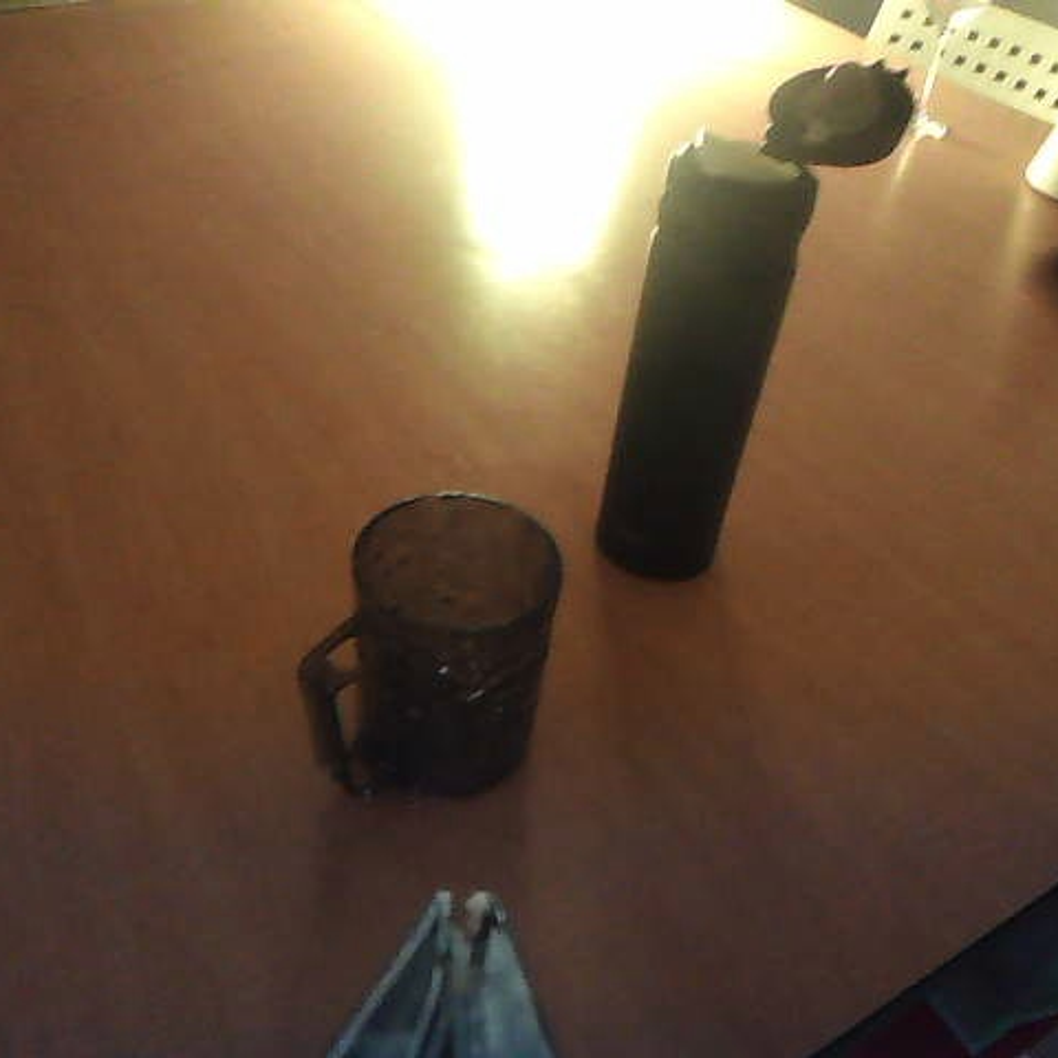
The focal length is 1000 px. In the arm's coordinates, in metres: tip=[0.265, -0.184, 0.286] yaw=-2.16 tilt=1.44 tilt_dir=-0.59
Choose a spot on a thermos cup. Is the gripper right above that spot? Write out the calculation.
Thermos cup: at (697, 364)
Spot straight below the gripper: below the picture
Gap right in the picture ≈ 0.070 m
Gap up in the picture ≈ 0.354 m
Picture right, in the arm's axes = (cos(yaw), sin(yaw)) = (cos(-2.16), sin(-2.16)) = (-0.556, -0.831)
Picture up, in the arm's axes = (-sin(yaw), cos(yaw)) = (0.831, -0.556)
Move = gap right × picture right + gap up × picture up = 0.070 × (-0.556, -0.831) + 0.354 × (0.831, -0.556) = (0.255, -0.255) m
Goal = tip + move = (0.265, -0.184) + (0.255, -0.255) = (0.520, -0.439) m
Length of the move = √(0.255² + (-0.255)²) = 0.361 m
Lined up (within 0.02 m)? 0.361 ≥ 0.02, so no
